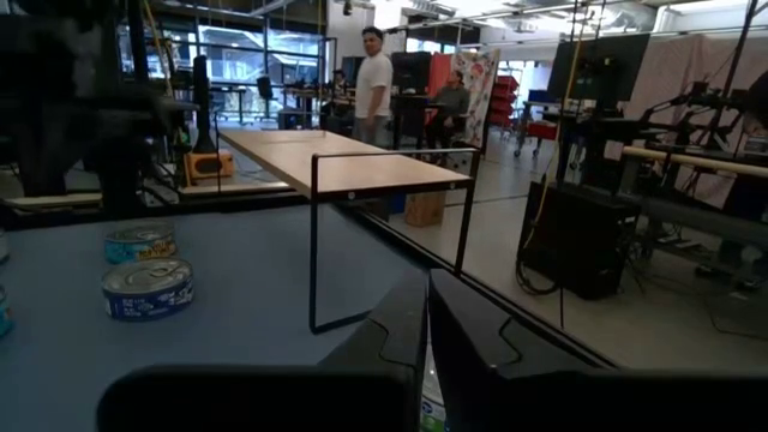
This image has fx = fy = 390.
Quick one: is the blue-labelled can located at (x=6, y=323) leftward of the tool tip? Yes
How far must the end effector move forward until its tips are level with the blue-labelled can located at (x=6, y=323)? 20.3 centimeters
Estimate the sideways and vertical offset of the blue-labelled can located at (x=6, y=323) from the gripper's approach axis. Left 36.1 centimeters, down 15.9 centimeters
